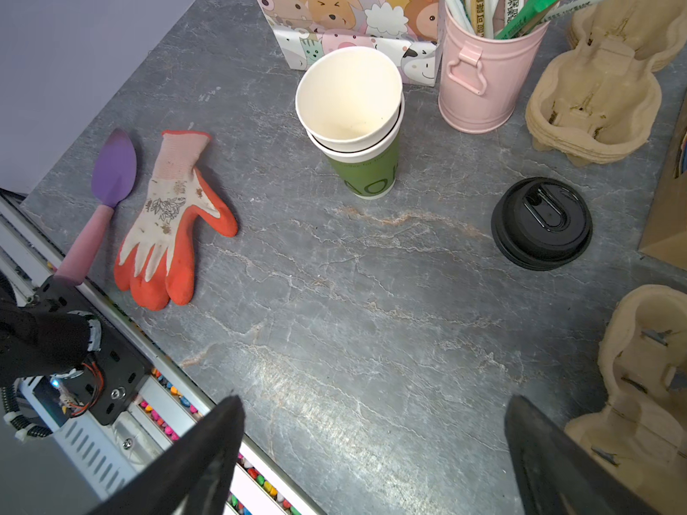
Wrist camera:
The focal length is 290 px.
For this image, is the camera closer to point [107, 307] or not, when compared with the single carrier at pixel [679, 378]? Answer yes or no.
No.

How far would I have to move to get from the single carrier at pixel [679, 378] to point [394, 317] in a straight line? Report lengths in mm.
About 260 mm.

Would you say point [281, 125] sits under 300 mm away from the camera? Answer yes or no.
No.

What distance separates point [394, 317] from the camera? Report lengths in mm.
It's 304 mm away.

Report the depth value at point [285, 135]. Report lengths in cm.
I'd estimate 39.8 cm.

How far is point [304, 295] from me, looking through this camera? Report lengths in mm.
334 mm from the camera.

